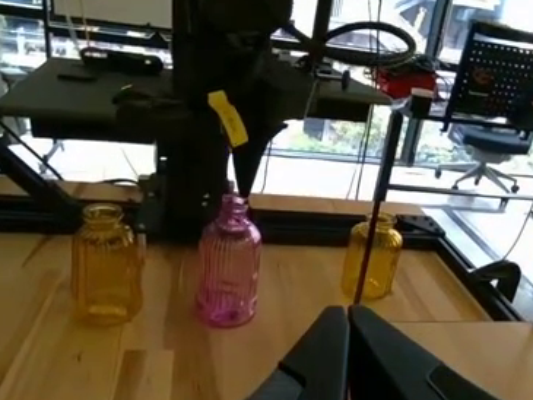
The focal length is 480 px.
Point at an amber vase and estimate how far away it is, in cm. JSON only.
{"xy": [108, 250], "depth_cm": 43.5}
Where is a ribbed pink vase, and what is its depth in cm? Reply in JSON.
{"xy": [231, 241], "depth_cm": 45.6}
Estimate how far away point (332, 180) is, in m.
3.139
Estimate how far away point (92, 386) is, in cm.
38.8
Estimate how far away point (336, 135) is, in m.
3.389
